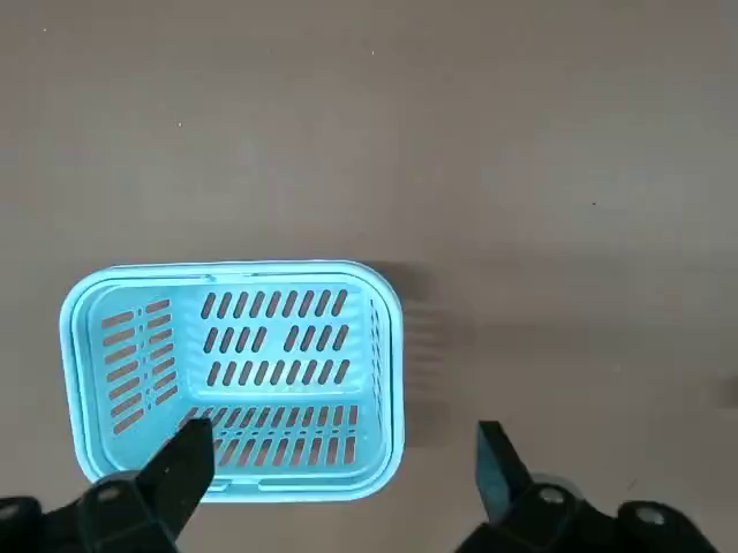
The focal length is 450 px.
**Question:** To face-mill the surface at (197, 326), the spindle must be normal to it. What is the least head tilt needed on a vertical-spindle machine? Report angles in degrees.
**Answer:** 5

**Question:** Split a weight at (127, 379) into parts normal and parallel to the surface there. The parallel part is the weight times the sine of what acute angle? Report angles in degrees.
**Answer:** 85

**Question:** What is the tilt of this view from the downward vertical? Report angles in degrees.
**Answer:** 7

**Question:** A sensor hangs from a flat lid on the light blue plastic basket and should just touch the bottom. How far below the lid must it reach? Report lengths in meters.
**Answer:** 0.179

